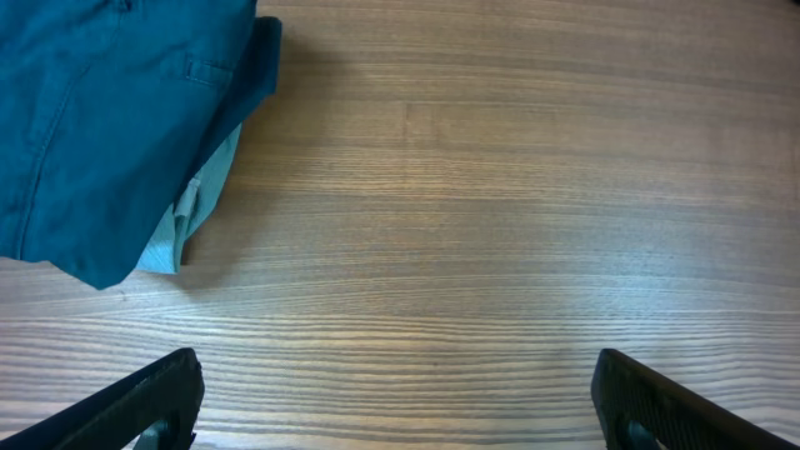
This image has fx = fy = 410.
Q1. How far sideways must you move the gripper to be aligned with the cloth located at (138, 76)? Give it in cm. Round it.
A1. 16 cm to the left

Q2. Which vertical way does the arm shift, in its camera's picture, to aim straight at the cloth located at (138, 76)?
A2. Up

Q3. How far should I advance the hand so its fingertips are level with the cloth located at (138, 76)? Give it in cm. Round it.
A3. 18 cm

